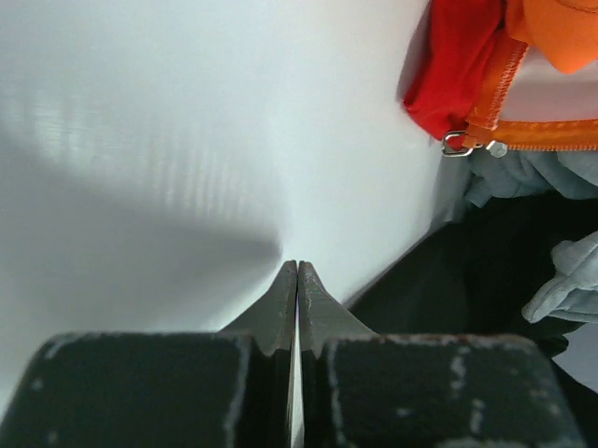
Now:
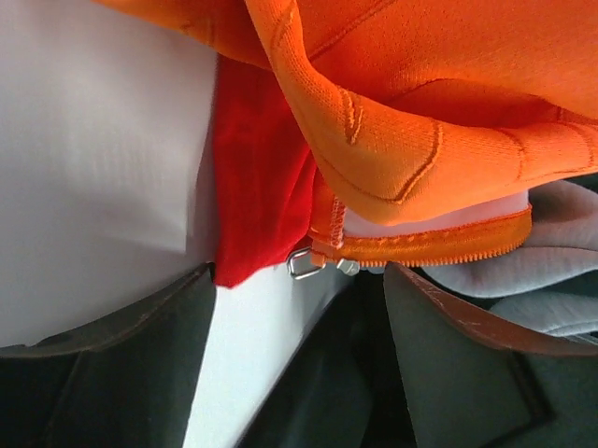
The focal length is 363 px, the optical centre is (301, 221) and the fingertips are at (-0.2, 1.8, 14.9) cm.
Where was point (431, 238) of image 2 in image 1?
[579, 126]
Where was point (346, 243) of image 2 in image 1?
[500, 126]
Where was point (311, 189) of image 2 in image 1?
[481, 75]
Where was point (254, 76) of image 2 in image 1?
out of view
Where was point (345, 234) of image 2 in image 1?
[500, 118]
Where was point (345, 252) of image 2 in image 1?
[497, 135]
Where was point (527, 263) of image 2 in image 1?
out of view
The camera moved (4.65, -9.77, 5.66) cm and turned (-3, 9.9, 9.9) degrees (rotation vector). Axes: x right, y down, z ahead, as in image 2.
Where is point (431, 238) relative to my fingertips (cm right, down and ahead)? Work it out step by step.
Match in image 1: (579, 126)
Lens distortion: small
Without the rotation = (579, 126) rotated by (3, -9.9, -9.9) degrees = (475, 79)
Shift in y = 79 - 238 = -159 px
Pixels from centre = 79 - 221 = -142 px
Depth = (focal length * move down - pixels from centre * move ahead) / shift = (363 * (-9.77) - (-142) * 5.66) / (-159) = (-3546.51 - (-803.72)) / (-159) = -2742.79 / (-159) = 17.3 cm
Right of the camera = (x - centre x) * depth / focal length = (431 - 301) * 17.3 / 363 = 6.2 cm
Down from the camera = (y - centre y) * depth / focal length = (238 - 221) * 17.3 / 363 = 0.8 cm
From the fingertips = (right, down, depth) - fingertips = (6.2, 0.8, 17.3) - (-0.2, 1.8, 14.9) = (6.4, -1.0, 2.4) cm
Between the fingers? no
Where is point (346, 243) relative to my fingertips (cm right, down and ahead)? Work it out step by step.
Match in image 1: (500, 126)
Lens distortion: small
Without the rotation = (500, 126) rotated by (3, -9.9, -9.9) degrees = (408, 87)
Shift in y = 87 - 243 = -156 px
Pixels from centre = 87 - 221 = -134 px
Depth = (focal length * move down - pixels from centre * move ahead) / shift = (363 * (-9.77) - (-134) * 5.66) / (-156) = (-3546.51 - (-758.44)) / (-156) = -2788.07 / (-156) = 17.9 cm
Right of the camera = (x - centre x) * depth / focal length = (346 - 301) * 17.9 / 363 = 2.2 cm
Down from the camera = (y - centre y) * depth / focal length = (243 - 221) * 17.9 / 363 = 1.1 cm
From the fingertips = (right, down, depth) - fingertips = (2.2, 1.1, 17.9) - (-0.2, 1.8, 14.9) = (2.4, -0.7, 3.0) cm
Between the fingers? no
